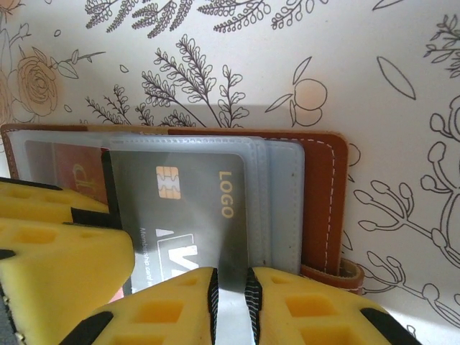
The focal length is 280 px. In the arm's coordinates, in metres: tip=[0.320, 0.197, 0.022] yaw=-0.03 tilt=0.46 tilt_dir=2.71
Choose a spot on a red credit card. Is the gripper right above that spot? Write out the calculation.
Red credit card: pixel (67, 169)
Spot straight below the gripper: (235, 279)
Offset right in the image ≈ -0.078 m
Offset up in the image ≈ 0.030 m
Image right, in the arm's axes = (cos(yaw), sin(yaw)) = (cos(-0.03), sin(-0.03)) = (1.000, -0.030)
Image up, in the arm's axes = (-sin(yaw), cos(yaw)) = (0.030, 1.000)
Move = offset right × image right + offset up × image up = -0.078 × (1.000, -0.030) + 0.030 × (0.030, 1.000) = (-0.077, 0.032) m
Goal = tip + move = (0.320, 0.197) + (-0.077, 0.032) = (0.243, 0.229) m
Distance to move = √((-0.077)² + 0.032²) = 0.083 m
Lined up (within 0.02 m)? 0.083 ≥ 0.02, so no
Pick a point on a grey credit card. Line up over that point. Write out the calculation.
Grey credit card: pixel (194, 208)
Spot straight below the gripper: (235, 279)
Offset right in the image ≈ -0.013 m
Offset up in the image ≈ 0.025 m
Image right, in the arm's axes = (cos(yaw), sin(yaw)) = (cos(-0.03), sin(-0.03)) = (1.000, -0.030)
Image up, in the arm's axes = (-sin(yaw), cos(yaw)) = (0.030, 1.000)
Move = offset right × image right + offset up × image up = -0.013 × (1.000, -0.030) + 0.025 × (0.030, 1.000) = (-0.012, 0.025) m
Goal = tip + move = (0.320, 0.197) + (-0.012, 0.025) = (0.308, 0.222) m
Distance to move = √((-0.012)² + 0.025²) = 0.028 m
Lined up to begin with (within 0.02 m)? 0.028 ≥ 0.02, so no
